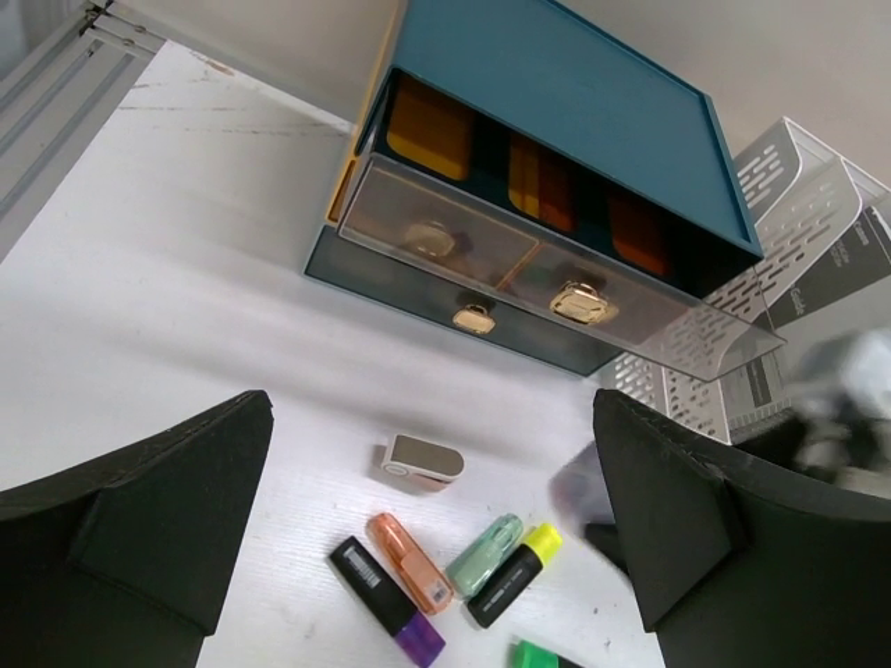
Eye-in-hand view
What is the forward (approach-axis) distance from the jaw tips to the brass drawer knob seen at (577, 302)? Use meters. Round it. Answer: approximately 0.26 meters
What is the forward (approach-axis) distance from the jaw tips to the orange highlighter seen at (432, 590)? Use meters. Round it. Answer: approximately 0.03 meters
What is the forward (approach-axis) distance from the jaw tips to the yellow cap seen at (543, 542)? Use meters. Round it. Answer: approximately 0.08 meters
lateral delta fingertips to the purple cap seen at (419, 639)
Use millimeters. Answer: left 15 millimeters
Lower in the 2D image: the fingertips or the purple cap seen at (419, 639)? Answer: the purple cap seen at (419, 639)
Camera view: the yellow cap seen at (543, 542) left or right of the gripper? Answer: right
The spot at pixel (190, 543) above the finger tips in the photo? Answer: no
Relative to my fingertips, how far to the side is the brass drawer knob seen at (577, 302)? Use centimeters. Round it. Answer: right 12 centimeters
